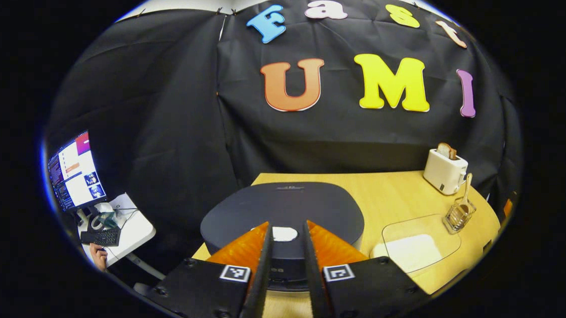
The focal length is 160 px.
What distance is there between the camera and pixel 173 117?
2.001ft

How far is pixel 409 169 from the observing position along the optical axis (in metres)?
0.592

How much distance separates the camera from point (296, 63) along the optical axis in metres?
0.592

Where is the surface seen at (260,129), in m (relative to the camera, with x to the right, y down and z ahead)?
(-0.108, -0.157, 0.731)

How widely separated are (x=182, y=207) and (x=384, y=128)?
3.505ft

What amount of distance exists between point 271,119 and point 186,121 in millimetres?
425

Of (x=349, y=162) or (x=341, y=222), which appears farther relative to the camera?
(x=349, y=162)

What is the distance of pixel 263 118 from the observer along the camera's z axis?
27.81 inches

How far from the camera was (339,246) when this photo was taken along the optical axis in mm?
93

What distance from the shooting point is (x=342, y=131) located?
0.621 metres

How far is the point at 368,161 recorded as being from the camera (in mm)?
643

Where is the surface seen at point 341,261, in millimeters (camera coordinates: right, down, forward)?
(35, 72, 74)

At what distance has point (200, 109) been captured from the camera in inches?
27.65

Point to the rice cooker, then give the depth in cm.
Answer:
(281, 214), 21.5 cm

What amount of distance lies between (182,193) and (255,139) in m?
0.509

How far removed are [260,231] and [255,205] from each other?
0.113m

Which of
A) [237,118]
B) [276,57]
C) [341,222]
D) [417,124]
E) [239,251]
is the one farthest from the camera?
[237,118]

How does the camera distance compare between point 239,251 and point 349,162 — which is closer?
point 239,251
